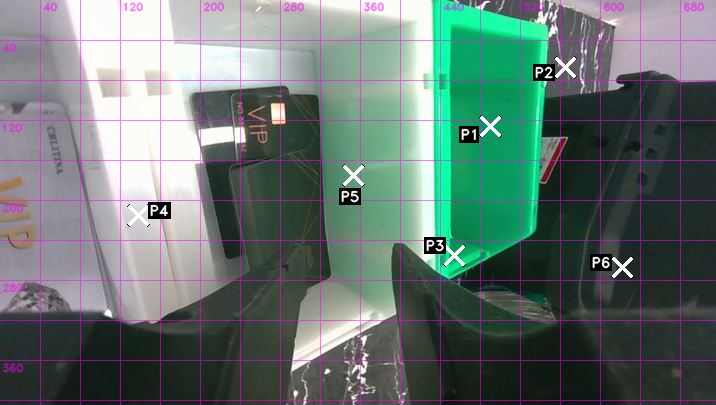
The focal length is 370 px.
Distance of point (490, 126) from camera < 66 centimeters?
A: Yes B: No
A: Yes
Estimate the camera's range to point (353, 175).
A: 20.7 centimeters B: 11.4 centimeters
A: 20.7 centimeters
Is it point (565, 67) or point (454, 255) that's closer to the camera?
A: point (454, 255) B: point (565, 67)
A: point (454, 255)
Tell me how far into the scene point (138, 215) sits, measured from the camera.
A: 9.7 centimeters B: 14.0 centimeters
A: 9.7 centimeters
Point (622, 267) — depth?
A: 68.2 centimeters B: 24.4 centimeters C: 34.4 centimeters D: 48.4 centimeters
B: 24.4 centimeters
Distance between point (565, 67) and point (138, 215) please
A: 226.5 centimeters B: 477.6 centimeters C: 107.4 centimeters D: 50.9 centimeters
D: 50.9 centimeters
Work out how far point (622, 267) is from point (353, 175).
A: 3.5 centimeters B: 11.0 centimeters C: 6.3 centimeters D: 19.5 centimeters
D: 19.5 centimeters
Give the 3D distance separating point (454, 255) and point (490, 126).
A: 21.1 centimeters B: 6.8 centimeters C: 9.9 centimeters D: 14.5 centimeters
C: 9.9 centimeters
